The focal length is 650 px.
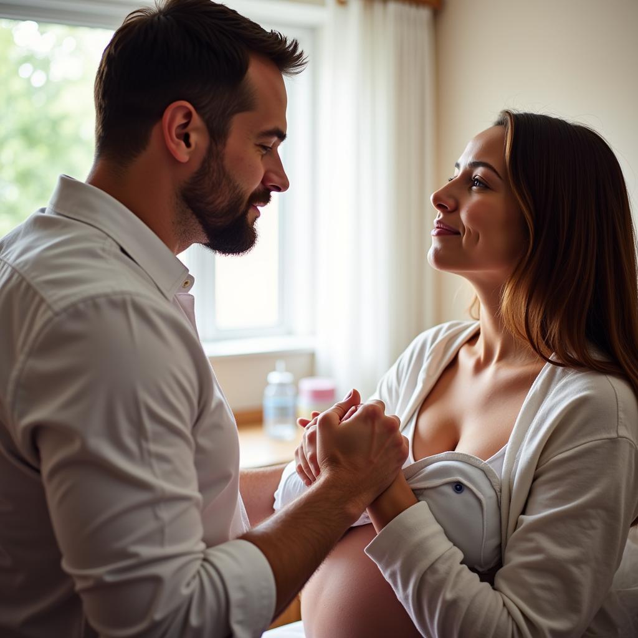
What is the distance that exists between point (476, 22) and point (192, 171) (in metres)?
2.24

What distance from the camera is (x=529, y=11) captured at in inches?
100

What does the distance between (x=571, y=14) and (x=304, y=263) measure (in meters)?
1.56

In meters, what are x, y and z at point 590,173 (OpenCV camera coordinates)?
(0.59, -0.31, 1.41)

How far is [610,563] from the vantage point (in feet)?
3.73

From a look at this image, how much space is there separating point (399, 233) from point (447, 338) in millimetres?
1359

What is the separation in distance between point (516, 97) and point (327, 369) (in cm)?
145

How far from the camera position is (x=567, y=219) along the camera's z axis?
138 cm

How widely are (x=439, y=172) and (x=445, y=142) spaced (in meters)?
0.14

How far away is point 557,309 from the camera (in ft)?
4.53

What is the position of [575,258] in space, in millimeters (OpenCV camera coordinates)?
(545, -128, 1381)

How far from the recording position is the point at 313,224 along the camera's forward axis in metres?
3.24

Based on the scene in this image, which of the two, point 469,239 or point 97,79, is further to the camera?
point 469,239

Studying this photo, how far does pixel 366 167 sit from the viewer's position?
293cm

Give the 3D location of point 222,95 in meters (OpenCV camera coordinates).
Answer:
(-0.16, -0.37, 1.07)

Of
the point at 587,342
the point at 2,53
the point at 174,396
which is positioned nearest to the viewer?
the point at 174,396

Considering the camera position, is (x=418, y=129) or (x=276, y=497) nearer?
(x=276, y=497)

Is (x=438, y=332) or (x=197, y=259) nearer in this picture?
(x=438, y=332)

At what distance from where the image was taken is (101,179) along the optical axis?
41.2 inches

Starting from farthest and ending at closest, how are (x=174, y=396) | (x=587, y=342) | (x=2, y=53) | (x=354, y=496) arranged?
(x=2, y=53), (x=587, y=342), (x=354, y=496), (x=174, y=396)

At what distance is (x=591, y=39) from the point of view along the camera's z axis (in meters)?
2.28

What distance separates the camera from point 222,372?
9.77 feet

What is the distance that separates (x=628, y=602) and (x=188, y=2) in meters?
1.43
